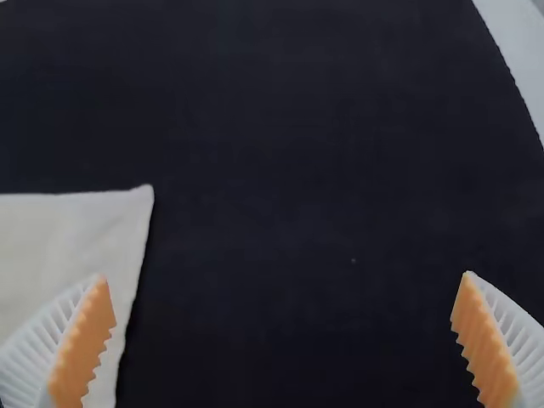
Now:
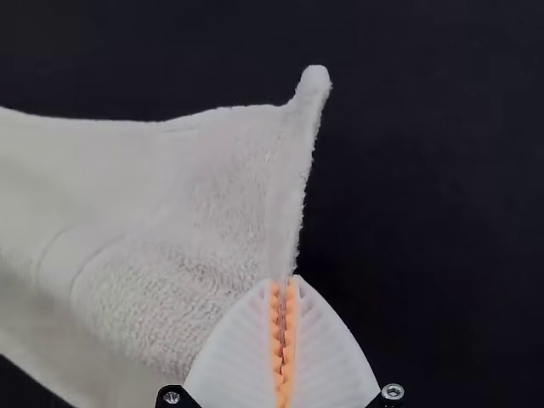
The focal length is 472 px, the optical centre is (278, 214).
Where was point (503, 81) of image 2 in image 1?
[229, 220]
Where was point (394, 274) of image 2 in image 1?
[156, 374]
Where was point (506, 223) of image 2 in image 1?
[230, 328]
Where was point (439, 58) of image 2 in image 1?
[180, 212]
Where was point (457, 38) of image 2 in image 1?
[195, 191]
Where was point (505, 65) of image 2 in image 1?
[232, 205]
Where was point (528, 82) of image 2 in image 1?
[251, 215]
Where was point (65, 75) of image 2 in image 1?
out of view
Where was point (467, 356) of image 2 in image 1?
out of view
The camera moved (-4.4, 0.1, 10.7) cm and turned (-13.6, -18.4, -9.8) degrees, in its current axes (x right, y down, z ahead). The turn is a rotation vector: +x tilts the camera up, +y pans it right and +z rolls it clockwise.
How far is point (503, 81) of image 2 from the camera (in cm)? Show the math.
In image 1: (229, 220)
Lens distortion: too large to triangulate
Depth by eye: about 22.0 cm
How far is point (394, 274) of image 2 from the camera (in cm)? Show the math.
In image 1: (156, 374)
Lens distortion: too large to triangulate
Depth by eye: about 19.3 cm
